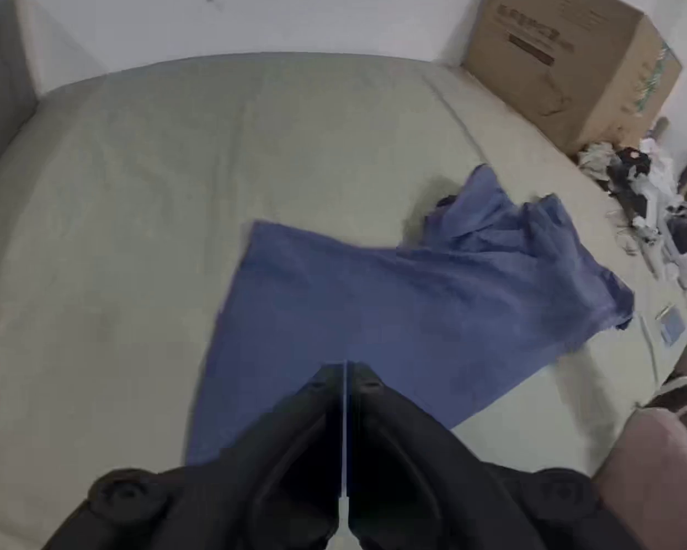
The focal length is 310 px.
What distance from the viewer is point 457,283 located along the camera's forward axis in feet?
1.230

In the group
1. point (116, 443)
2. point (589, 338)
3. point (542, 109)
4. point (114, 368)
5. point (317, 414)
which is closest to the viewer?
point (317, 414)

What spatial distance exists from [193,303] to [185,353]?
5.7cm

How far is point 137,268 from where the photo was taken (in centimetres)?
32.2

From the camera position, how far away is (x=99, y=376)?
249 millimetres

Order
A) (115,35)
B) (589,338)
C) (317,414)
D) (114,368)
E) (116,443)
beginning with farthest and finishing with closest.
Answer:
(115,35) > (589,338) > (114,368) > (116,443) > (317,414)

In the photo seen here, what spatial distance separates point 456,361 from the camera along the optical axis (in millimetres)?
329

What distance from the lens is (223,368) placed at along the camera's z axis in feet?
0.938

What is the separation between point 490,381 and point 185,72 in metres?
0.915

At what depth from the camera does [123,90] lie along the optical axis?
55.6cm

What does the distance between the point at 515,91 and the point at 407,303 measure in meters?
0.920

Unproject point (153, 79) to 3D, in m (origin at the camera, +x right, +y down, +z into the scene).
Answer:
(-0.494, -0.486, 0.599)

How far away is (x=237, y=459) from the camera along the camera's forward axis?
0.207ft

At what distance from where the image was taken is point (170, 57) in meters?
0.671

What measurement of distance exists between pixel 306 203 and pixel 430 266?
0.187m

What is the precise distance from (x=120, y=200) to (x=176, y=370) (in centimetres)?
27.4

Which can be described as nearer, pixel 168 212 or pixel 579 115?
pixel 168 212

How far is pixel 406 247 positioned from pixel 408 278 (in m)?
0.049

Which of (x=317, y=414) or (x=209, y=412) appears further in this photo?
(x=209, y=412)

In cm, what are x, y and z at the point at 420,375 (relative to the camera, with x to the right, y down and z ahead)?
(8.0, 10.6, 31.5)

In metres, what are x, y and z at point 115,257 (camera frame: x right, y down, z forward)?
(-0.284, -0.014, 0.324)

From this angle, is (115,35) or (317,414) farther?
(115,35)

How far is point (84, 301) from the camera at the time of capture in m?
0.285
